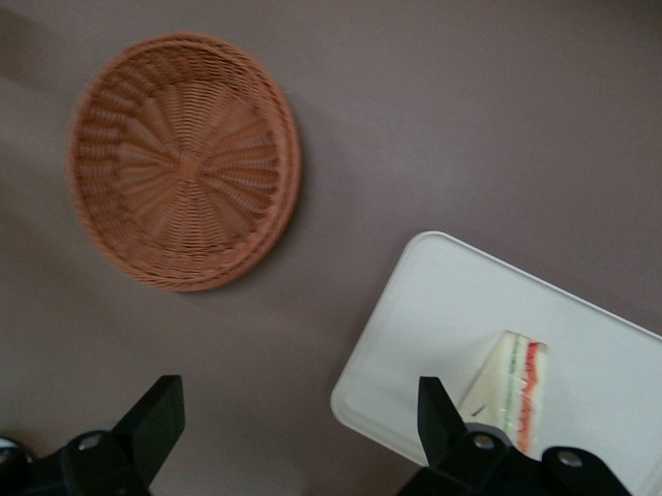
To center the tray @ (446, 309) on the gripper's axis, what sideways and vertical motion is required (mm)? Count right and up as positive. +147, -66
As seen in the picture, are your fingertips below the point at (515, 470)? no
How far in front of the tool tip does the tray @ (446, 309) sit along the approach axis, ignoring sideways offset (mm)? 305
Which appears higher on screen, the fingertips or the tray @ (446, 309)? the tray @ (446, 309)
